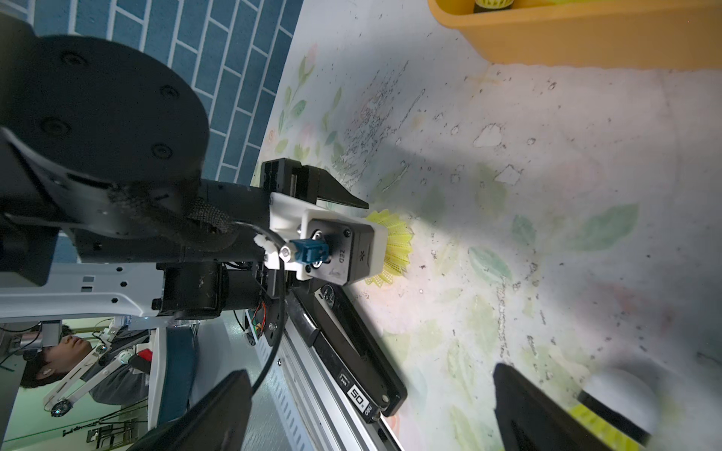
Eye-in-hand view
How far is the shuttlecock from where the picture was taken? 10in
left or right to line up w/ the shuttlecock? Right
